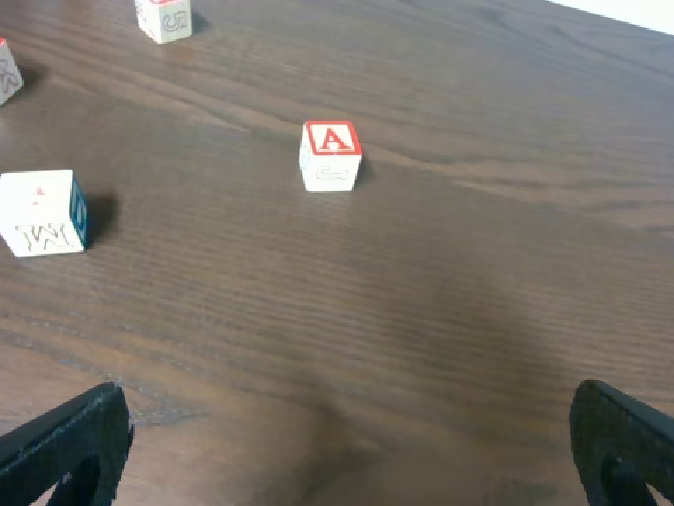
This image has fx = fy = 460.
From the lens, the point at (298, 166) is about 28.8cm away.
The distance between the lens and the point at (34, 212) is 20.4cm.
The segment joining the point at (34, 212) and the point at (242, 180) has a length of 10.8cm.
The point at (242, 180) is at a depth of 27.4cm.
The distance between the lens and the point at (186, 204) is 25.6cm.
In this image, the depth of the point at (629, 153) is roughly 36.3cm.
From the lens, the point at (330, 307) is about 23.3cm away.
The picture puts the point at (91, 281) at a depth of 22.0cm.
